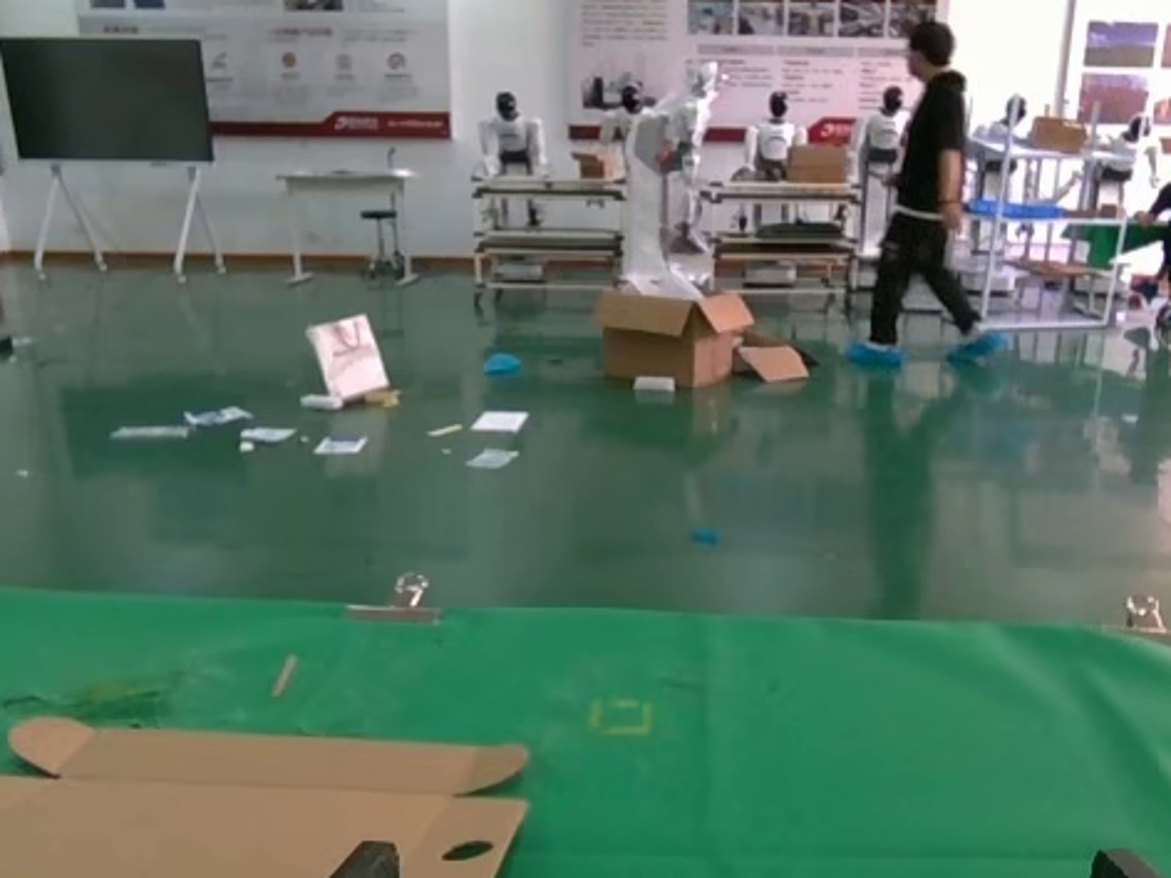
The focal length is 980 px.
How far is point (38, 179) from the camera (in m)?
7.127
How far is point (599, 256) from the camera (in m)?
7.068
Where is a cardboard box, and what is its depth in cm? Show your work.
Position in the image: (658, 336)
Endpoints: (603, 337), (734, 340)
Size in the image = sqrt((734 - 603)^2 + (340 - 337)^2) = 131 px
Physical size: about 64.4 cm
Distance from the camera = focal length * physical size / size in the image = 980 * 64.4 / 131 = 481.8 cm
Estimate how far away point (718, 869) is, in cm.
50.4
